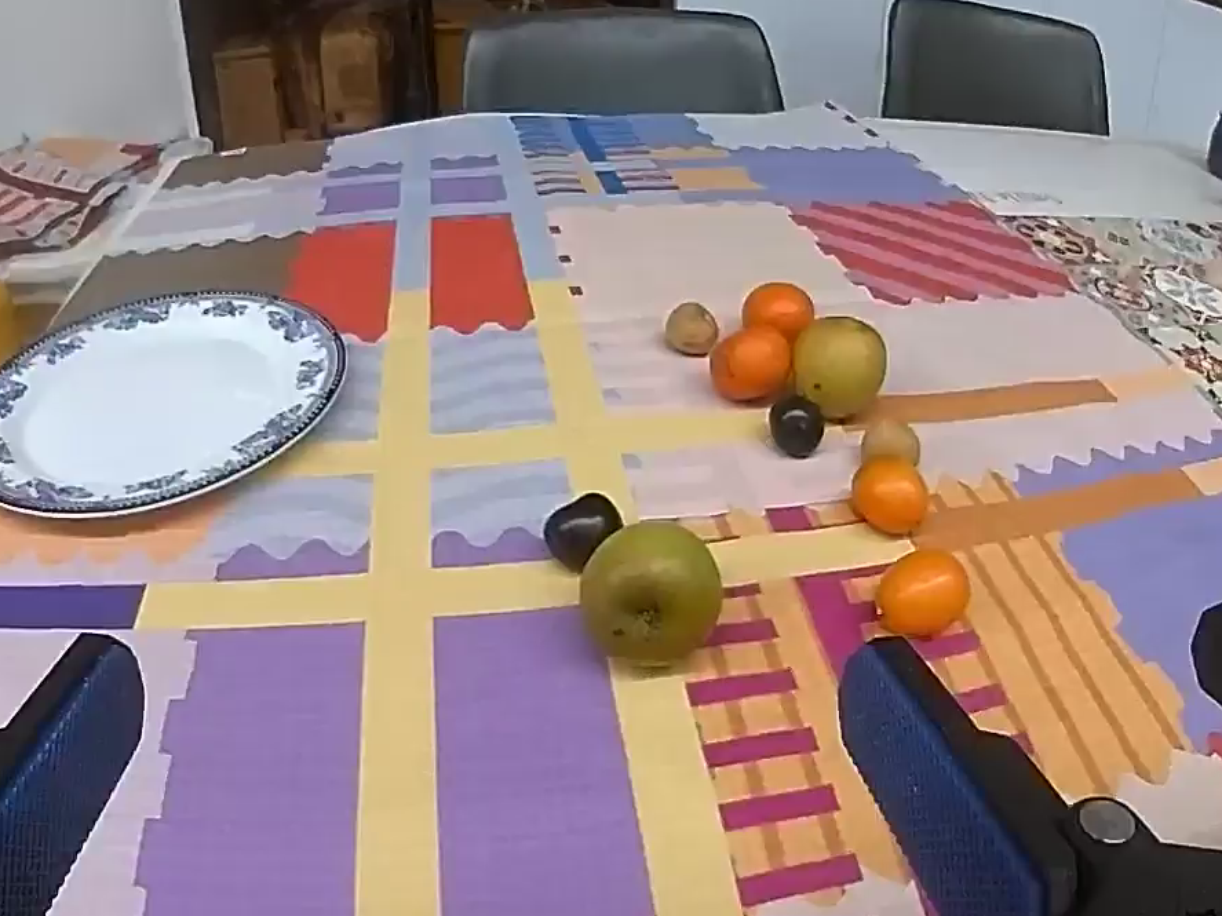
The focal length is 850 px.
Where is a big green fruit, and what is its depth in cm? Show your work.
Pixel: (649, 594)
Opposite edges: (584, 617), (718, 572)
Span in pixels = √((718 - 584)² + (617 - 572)²) = 141 px
True span ≈ 4.6 cm
Depth = focal length · true span / span in pixels = 850 · 4.6 / 141 = 27.7 cm
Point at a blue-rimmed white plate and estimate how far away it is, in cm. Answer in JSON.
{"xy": [137, 407], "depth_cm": 42.4}
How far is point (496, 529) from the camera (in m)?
0.343
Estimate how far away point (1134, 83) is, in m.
1.299
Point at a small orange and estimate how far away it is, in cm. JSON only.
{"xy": [925, 587], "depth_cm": 26.9}
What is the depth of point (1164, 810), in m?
0.196
